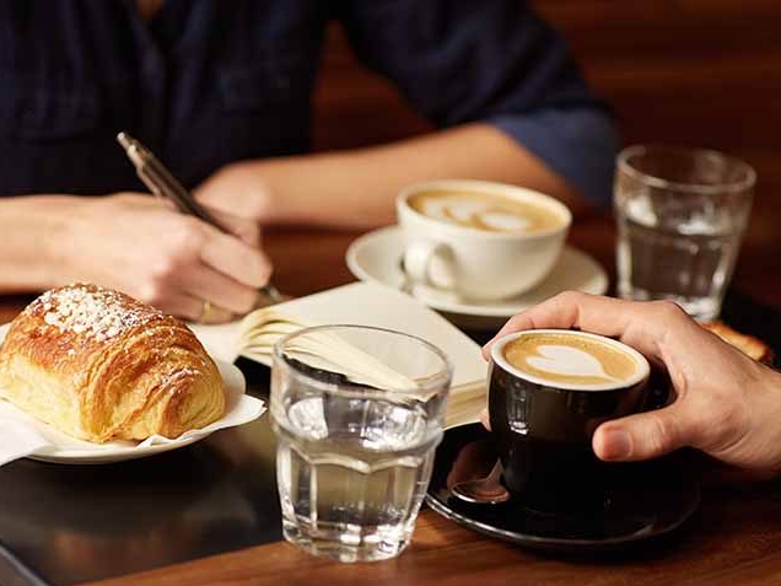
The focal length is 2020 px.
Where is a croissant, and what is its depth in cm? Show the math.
Pixel: (106, 367)
Edges: (0, 345), (224, 394)
Size in the image = sqrt((224 - 0)^2 + (394 - 345)^2) = 229 px
Physical size: about 11.4 cm
Depth = focal length * physical size / size in the image = 2020 * 11.4 / 229 = 100.6 cm
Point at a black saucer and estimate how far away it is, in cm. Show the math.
Pixel: (561, 531)
Edges: (431, 487), (691, 514)
Size in the image = sqrt((691 - 431)^2 + (514 - 487)^2) = 261 px
Physical size: about 12.7 cm
Depth = focal length * physical size / size in the image = 2020 * 12.7 / 261 = 98.3 cm
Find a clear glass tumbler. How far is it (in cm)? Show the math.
Pixel: (355, 436)
Edges: (345, 559), (362, 328)
Size in the image = sqrt((362 - 345)^2 + (559 - 328)^2) = 232 px
Physical size: about 10.9 cm
Depth = focal length * physical size / size in the image = 2020 * 10.9 / 232 = 94.9 cm
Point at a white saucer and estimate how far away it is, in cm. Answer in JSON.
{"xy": [77, 446], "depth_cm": 99.0}
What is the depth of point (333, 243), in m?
1.378
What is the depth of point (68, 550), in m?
0.936
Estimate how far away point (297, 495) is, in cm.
95.3
